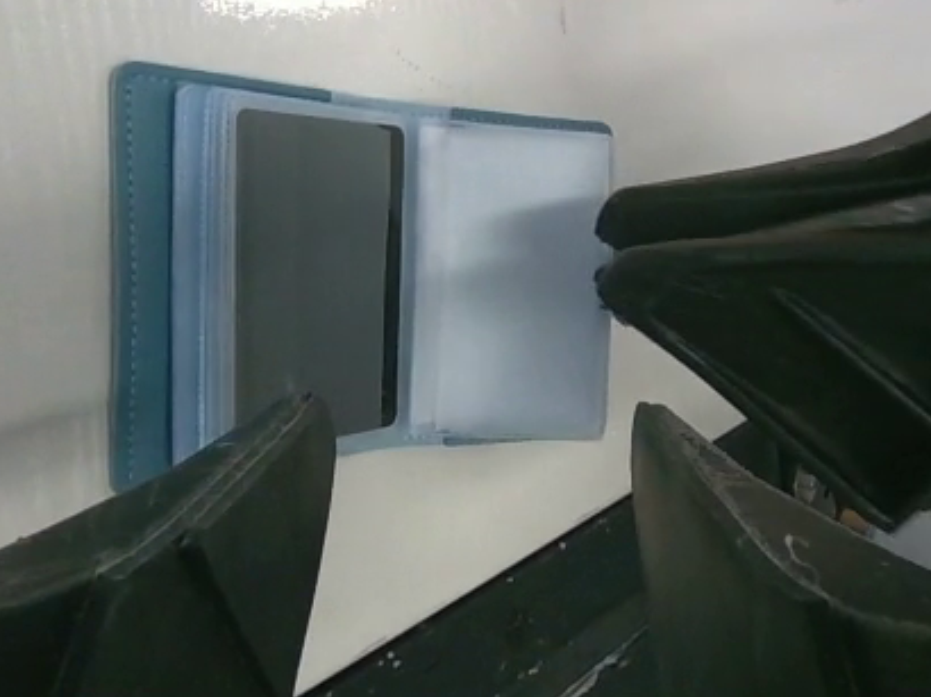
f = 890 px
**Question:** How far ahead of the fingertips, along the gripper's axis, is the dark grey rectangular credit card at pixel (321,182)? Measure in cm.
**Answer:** About 9.2 cm along the axis.

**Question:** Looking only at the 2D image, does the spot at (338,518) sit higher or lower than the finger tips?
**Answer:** The spot at (338,518) is lower in the 2D image.

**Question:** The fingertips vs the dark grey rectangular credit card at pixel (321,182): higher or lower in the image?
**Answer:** The fingertips are lower in the image.

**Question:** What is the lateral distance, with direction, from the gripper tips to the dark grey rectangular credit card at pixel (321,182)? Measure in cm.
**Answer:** It's 4.5 cm left.

